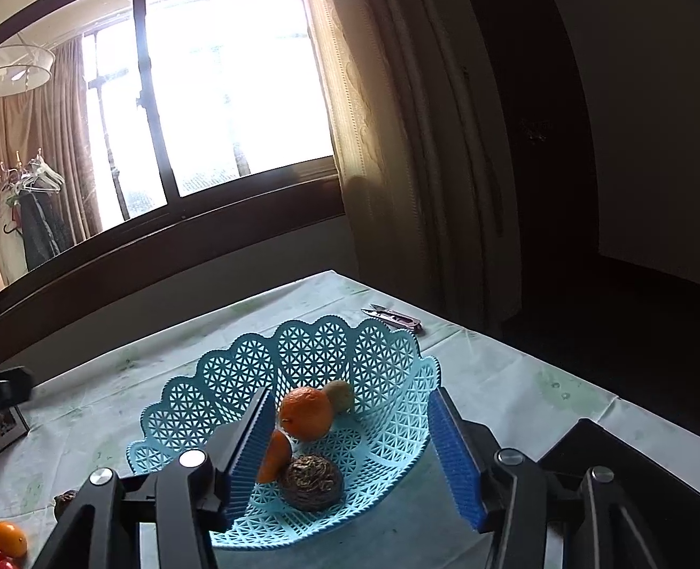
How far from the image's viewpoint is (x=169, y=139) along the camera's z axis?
739 mm

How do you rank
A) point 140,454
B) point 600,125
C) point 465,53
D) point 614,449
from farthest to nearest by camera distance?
point 600,125
point 465,53
point 140,454
point 614,449

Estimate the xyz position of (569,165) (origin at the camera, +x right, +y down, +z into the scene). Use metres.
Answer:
(1.200, -0.685, 1.434)

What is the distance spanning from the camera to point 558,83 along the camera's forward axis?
1323 millimetres

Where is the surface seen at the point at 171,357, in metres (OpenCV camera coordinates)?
(-0.254, 0.098, 0.409)

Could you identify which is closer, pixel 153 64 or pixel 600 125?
pixel 153 64

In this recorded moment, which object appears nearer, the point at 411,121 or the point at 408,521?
the point at 408,521

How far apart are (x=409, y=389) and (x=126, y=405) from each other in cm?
33.8

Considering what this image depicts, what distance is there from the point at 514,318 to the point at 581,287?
591 millimetres

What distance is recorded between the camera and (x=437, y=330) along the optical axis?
33.4 cm

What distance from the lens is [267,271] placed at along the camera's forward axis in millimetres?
827

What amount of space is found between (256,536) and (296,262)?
29.86 inches

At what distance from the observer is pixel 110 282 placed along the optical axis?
645 millimetres

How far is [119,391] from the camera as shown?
345mm

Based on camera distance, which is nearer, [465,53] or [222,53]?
[222,53]

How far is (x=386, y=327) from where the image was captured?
25.1 centimetres

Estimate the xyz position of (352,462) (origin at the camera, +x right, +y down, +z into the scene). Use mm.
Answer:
(2, 117, 195)

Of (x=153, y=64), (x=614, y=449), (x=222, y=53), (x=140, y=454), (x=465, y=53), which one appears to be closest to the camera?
(x=614, y=449)

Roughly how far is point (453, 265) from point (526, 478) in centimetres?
86.3

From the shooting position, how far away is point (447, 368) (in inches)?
10.63

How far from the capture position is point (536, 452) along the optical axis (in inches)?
6.39

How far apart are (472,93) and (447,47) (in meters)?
0.332
